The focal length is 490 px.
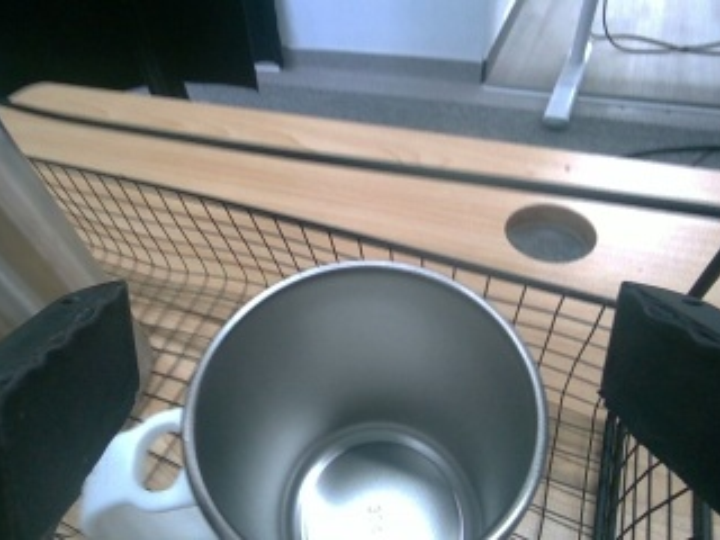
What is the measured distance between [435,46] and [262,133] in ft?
4.71

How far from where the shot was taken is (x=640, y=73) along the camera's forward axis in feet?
5.26

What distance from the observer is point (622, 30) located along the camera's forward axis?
181.3 centimetres

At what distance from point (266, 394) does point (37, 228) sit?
0.12 meters

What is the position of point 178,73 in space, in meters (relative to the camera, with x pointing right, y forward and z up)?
(-0.545, 1.429, 0.593)

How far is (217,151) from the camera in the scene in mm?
387

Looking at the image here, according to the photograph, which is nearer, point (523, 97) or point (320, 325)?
point (320, 325)

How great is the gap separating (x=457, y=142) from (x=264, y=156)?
147mm

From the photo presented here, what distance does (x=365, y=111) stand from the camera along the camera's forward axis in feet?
5.30

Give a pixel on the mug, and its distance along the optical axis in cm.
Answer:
(367, 406), 12.6 cm

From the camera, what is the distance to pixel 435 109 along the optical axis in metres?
1.58

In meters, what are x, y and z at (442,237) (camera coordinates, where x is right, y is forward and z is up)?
(0.049, 0.300, 0.020)

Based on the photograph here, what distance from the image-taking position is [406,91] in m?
1.68

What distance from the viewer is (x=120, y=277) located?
11.70 inches

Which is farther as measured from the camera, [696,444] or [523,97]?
[523,97]

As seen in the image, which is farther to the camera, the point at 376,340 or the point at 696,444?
the point at 376,340

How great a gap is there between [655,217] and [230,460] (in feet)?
0.95

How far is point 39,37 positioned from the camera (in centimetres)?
108.7
